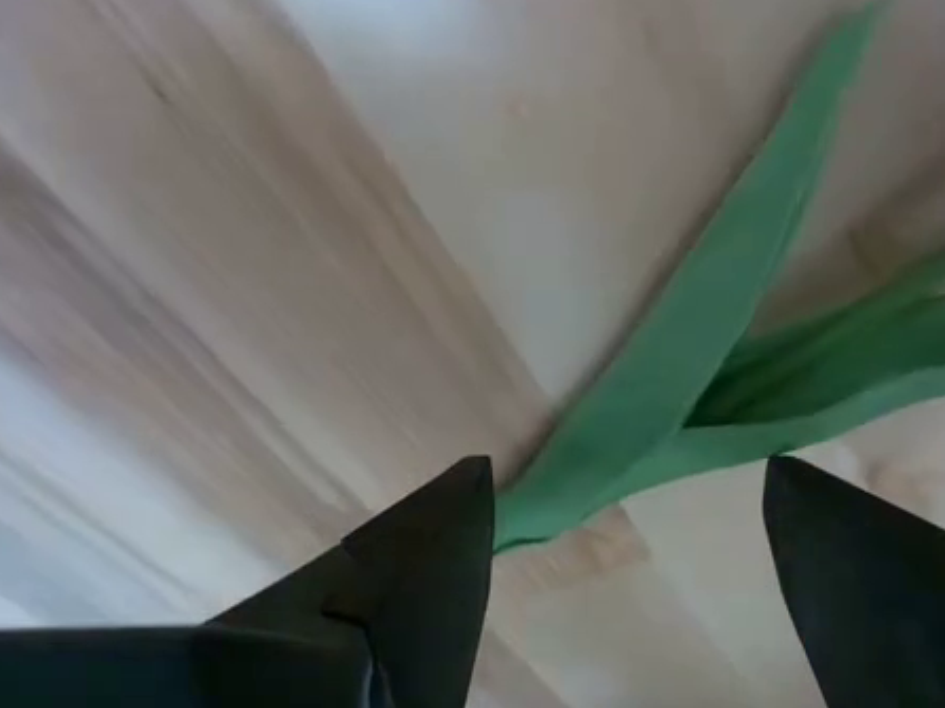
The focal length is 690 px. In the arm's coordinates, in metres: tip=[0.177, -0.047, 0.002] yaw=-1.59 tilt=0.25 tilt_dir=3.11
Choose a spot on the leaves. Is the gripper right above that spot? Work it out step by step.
Leaves: pixel (633, 480)
Going straight down, the gripper lands at: (626, 452)
Error right in the image ≈ 0.001 m
Error up in the image ≈ -0.007 m
Image right, in the arm's axes = (cos(yaw), sin(yaw)) = (cos(-1.59), sin(-1.59)) = (-0.019, -1.000)
Image up, in the arm's axes = (-sin(yaw), cos(yaw)) = (1.000, -0.019)
Move = error right × image right + error up × image up = 0.001 × (-0.019, -1.000) + (-0.007) × (1.000, -0.019) = (-0.007, -0.001) m
Goal = tip + move = (0.177, -0.047) + (-0.007, -0.001) = (0.170, -0.048) m
Distance to move = √((-0.007)² + (-0.001)²) = 0.007 m
Lined up (within 0.02 m)? 0.007 < 0.02, so yes
